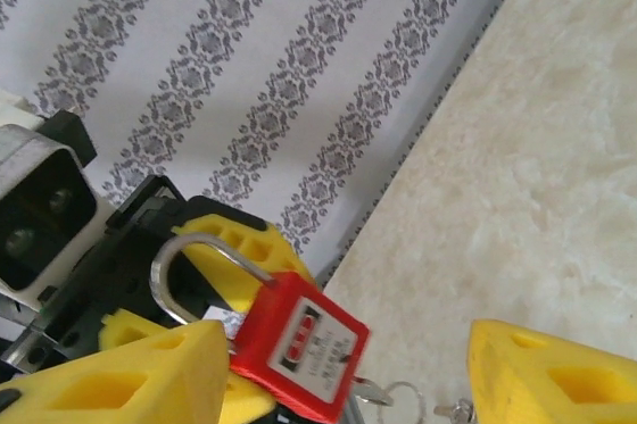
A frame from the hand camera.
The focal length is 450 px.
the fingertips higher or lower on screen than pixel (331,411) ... Higher.
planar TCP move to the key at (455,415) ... Right: 10 cm and down: 29 cm.
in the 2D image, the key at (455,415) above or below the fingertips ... Below.
